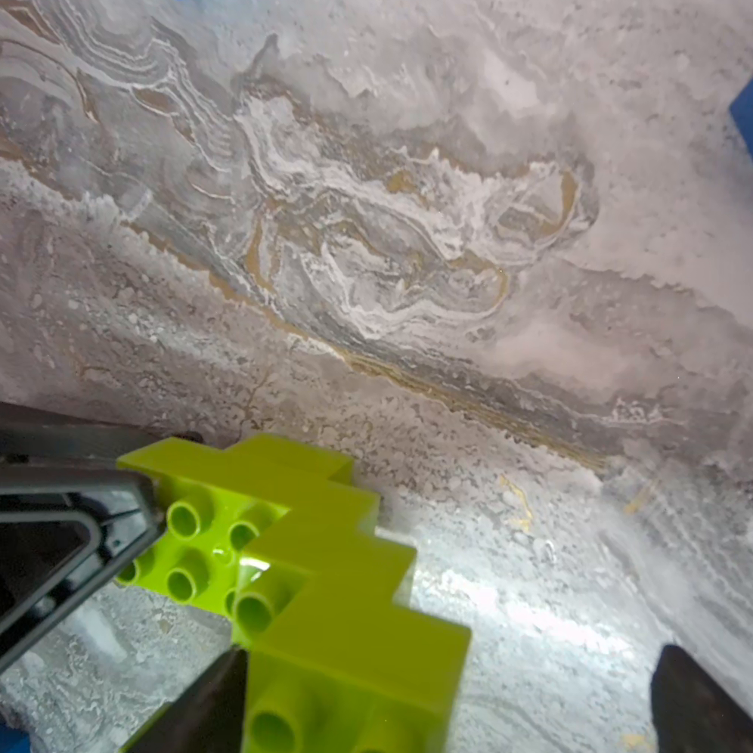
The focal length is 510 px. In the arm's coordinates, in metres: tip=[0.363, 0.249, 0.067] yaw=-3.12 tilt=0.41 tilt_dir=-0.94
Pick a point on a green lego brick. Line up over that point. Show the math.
Green lego brick: at (354, 669)
Going straight down, the gripper lands at: (446, 677)
Gap right in the image: about -0.010 m
Gap up in the image: about 0.012 m
Image right, in the arm's axes = (cos(yaw), sin(yaw)) = (cos(-3.12), sin(-3.12)) = (-1.000, -0.022)
Image up, in the arm's axes = (-sin(yaw), cos(yaw)) = (0.022, -1.000)
Move = gap right * image right + gap up * image up = -0.010 * (-1.000, -0.022) + 0.012 * (0.022, -1.000) = (0.010, -0.012) m
New position = tip + move = (0.363, 0.249) + (0.010, -0.012) = (0.373, 0.237) m
Length of the move = sqrt(0.010^2 + (-0.012)^2) = 0.016 m
Lined up already (within 0.02 m)? 0.016 < 0.02, so yes
